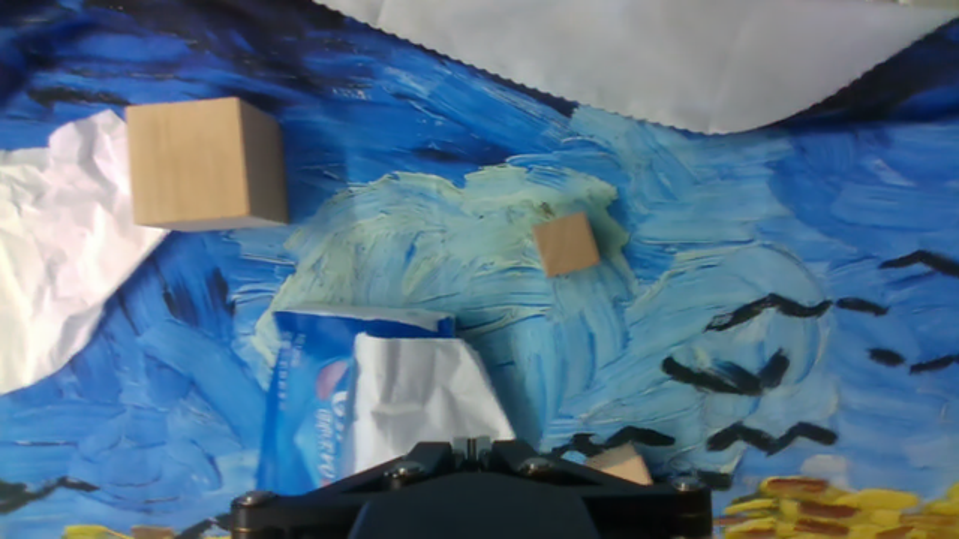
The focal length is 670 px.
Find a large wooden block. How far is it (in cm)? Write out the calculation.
Location: (206, 162)
Endpoints: (131, 171), (283, 158)
Size in pixels = √((283 - 131)² + (171 - 158)²) = 153 px
True size ≈ 7.8 cm
Depth = focal length × true size / size in pixels = 670 × 7.8 / 153 = 34.2 cm
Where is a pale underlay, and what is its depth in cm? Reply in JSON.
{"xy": [658, 60], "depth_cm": 38.6}
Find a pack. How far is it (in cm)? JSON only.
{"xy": [304, 412], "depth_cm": 34.4}
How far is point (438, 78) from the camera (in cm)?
39.4
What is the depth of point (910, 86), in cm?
37.5
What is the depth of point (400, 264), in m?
0.39
